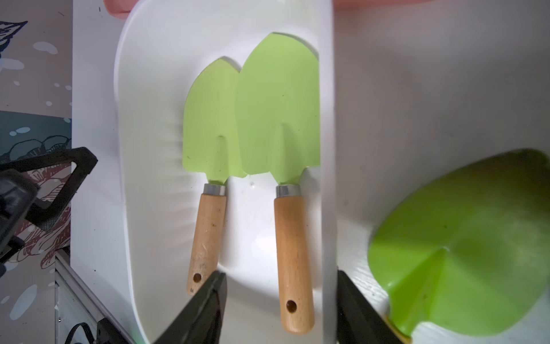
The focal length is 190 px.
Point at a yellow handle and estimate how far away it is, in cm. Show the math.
Location: (293, 258)
Opposite edges: (278, 266), (309, 264)
Apparent size = sqrt((309 - 278)**2 + (266 - 264)**2) = 31 px
Real size ~ 2.0 cm
Depth = focal length * real size / apparent size = 190 * 2.0 / 31 = 12.3 cm
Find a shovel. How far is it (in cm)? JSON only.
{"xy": [210, 144], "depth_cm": 16.5}
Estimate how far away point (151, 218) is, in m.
0.15
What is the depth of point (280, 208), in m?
0.13
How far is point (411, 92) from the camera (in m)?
0.12
